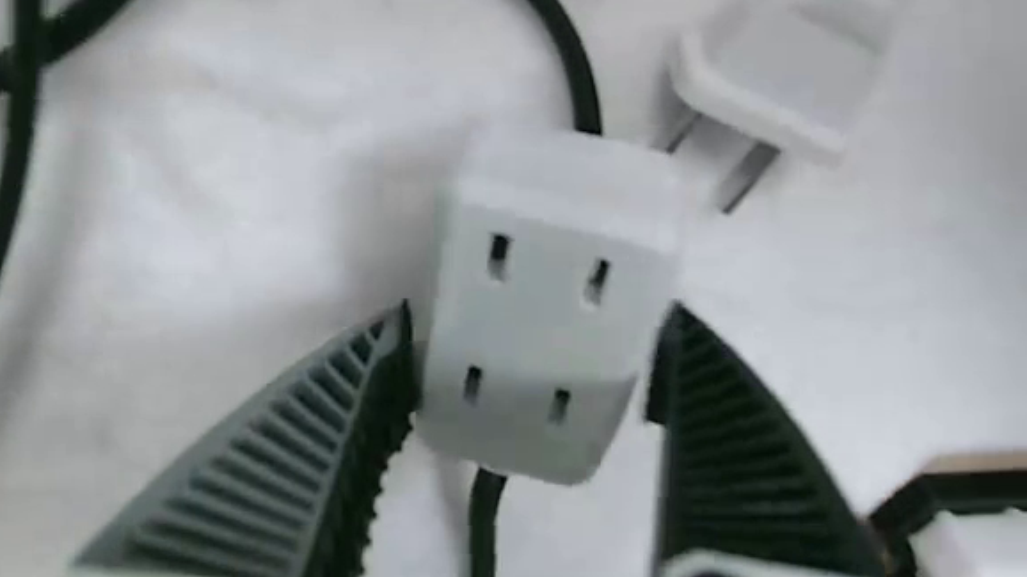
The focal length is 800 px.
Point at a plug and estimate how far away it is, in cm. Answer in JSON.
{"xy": [562, 224], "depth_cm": 9.5}
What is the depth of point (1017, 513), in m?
0.162
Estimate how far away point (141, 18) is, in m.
0.102
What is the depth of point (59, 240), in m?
0.116
